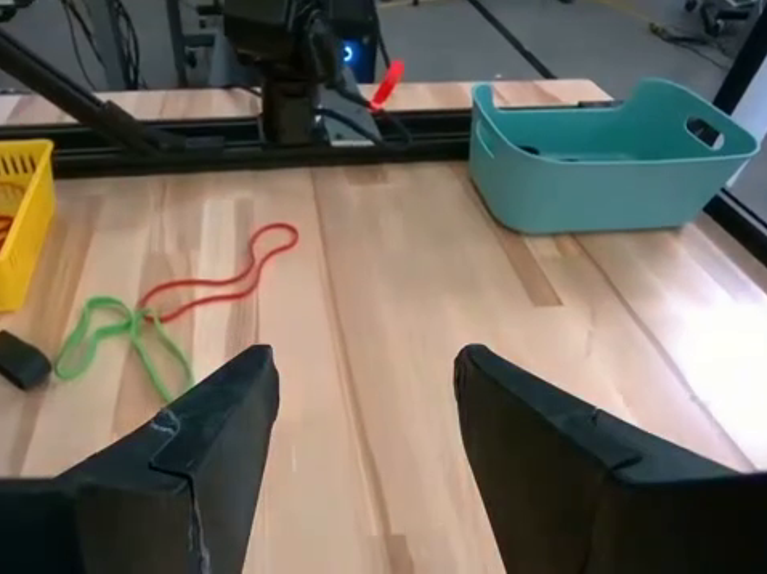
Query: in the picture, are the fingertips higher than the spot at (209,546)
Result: yes
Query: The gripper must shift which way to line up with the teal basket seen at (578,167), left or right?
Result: right
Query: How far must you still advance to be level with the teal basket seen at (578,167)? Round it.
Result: 11 in
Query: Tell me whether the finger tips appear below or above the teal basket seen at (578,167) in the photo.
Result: below
